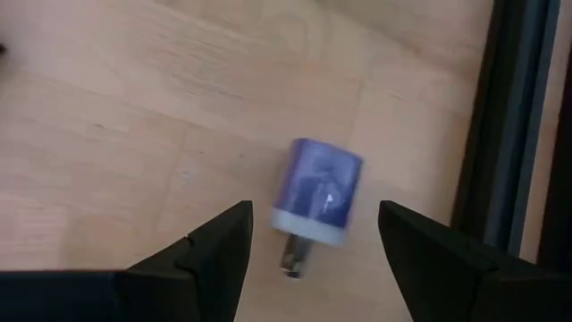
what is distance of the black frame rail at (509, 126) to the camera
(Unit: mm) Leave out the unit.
143
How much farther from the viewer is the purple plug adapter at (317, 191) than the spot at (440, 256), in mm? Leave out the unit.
42
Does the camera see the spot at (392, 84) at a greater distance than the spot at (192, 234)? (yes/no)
yes
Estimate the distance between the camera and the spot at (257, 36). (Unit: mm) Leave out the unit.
139
